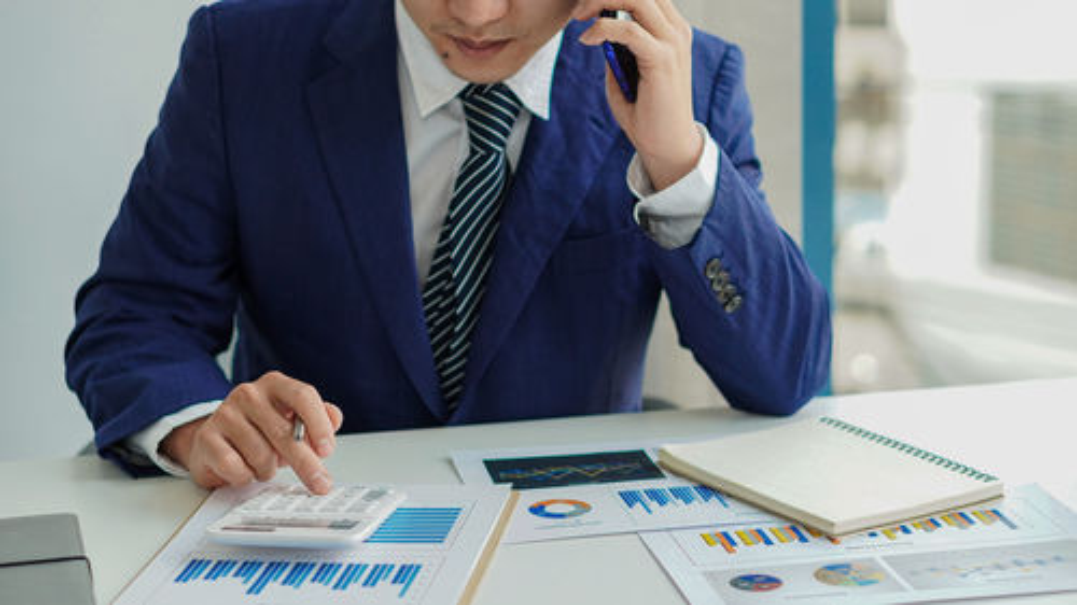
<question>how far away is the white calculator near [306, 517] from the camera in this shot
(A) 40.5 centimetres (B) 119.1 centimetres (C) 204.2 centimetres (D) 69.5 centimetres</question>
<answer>B</answer>
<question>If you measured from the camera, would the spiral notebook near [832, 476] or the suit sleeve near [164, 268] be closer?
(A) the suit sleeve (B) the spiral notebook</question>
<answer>B</answer>
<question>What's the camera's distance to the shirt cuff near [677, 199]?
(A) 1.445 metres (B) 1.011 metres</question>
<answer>A</answer>
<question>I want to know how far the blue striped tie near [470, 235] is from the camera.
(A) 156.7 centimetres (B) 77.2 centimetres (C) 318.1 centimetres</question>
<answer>A</answer>
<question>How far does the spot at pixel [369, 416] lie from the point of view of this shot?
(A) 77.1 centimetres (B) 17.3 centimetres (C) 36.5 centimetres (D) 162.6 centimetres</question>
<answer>D</answer>
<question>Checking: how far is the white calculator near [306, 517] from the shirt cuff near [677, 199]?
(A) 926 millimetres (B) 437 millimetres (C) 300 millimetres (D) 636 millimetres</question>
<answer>B</answer>
